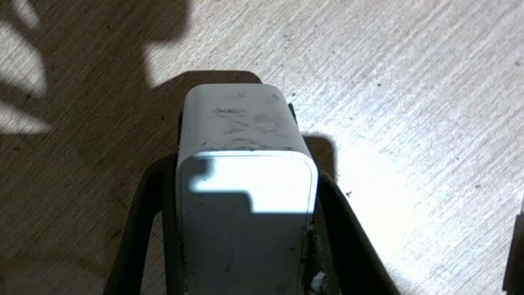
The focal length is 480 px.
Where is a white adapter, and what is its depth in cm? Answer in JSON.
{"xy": [245, 166], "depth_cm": 10.3}
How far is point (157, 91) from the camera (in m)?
0.149
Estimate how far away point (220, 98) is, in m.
0.126
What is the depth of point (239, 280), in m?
0.114
